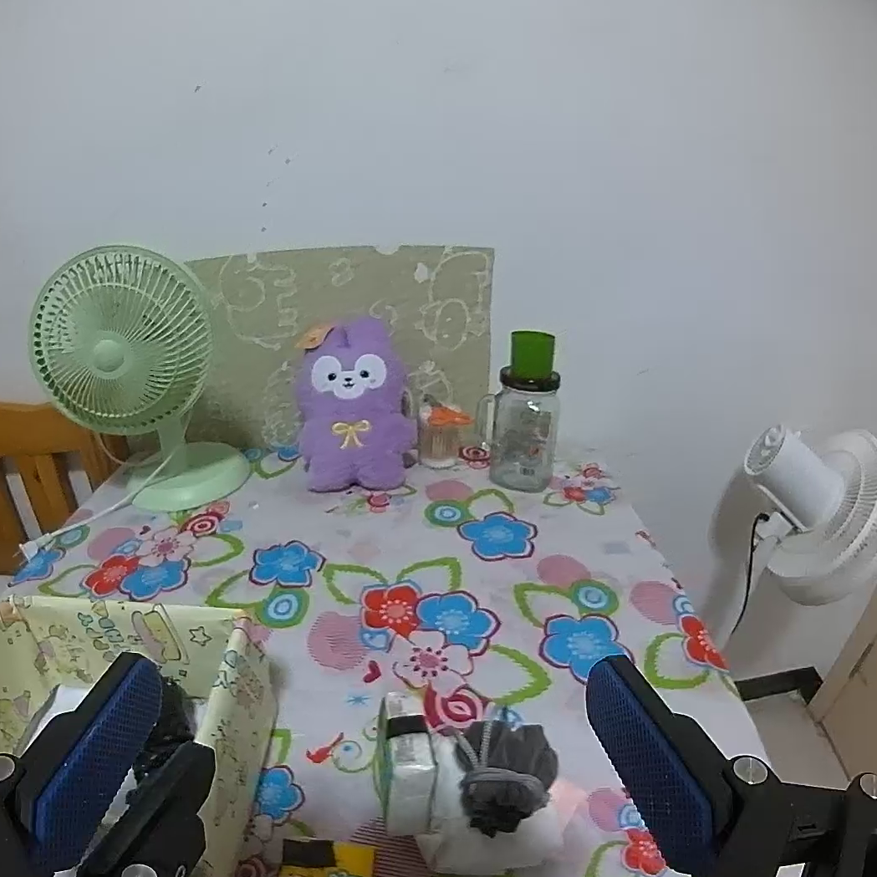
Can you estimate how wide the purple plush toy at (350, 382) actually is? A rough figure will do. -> Approximately 12 cm.
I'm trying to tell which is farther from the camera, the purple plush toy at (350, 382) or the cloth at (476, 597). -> The farther one is the purple plush toy.
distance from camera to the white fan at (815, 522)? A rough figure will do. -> It's about 55 cm away.
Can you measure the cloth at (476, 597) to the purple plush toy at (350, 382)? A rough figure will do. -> roughly 31 cm
